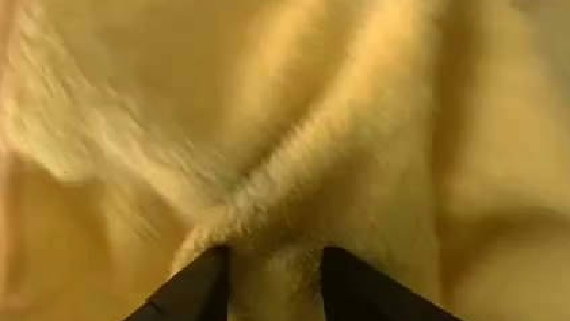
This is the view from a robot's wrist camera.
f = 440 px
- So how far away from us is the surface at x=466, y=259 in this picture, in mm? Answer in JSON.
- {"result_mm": 134}
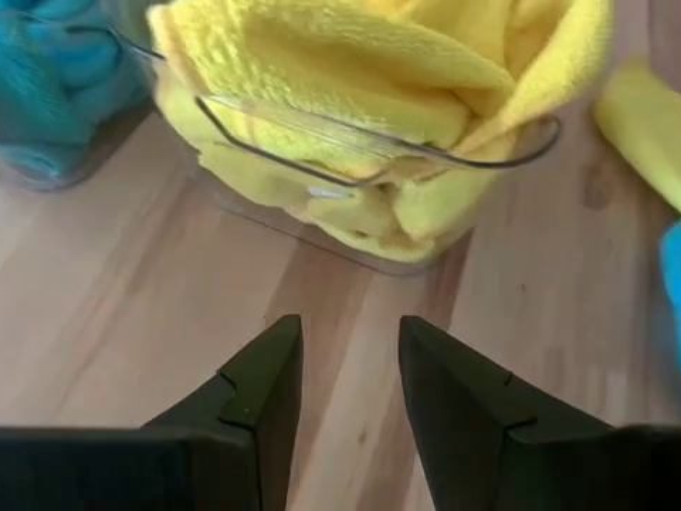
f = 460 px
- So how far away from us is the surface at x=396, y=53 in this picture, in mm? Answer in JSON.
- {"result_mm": 138}
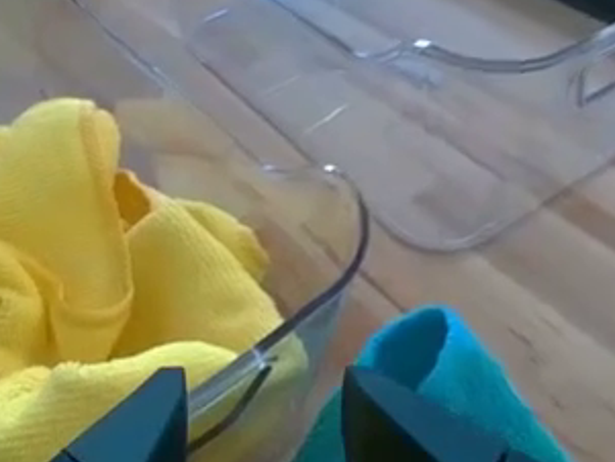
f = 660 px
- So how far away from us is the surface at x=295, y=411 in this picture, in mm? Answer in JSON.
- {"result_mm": 256}
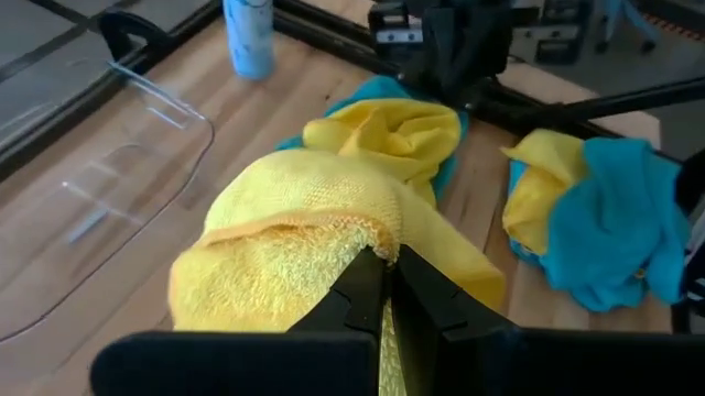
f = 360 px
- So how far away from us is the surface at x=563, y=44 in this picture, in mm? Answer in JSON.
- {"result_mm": 287}
